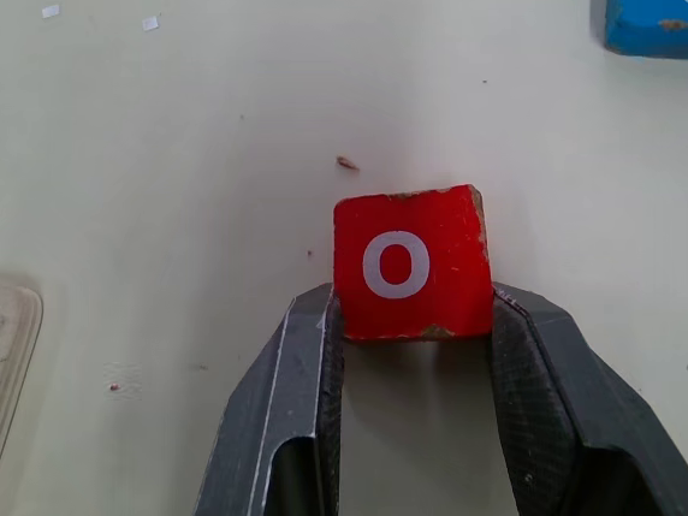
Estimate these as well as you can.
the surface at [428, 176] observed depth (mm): 116
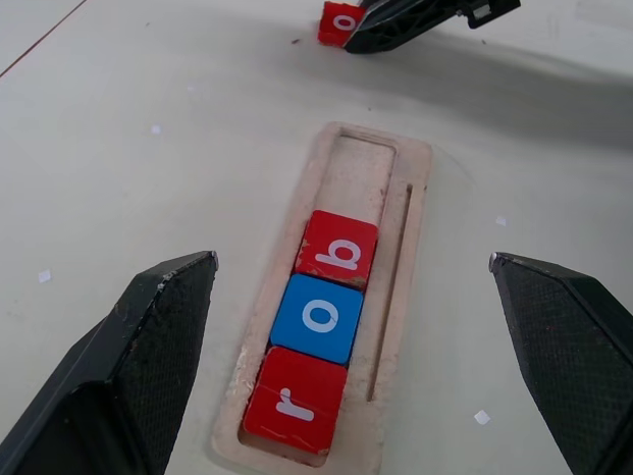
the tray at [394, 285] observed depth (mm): 173
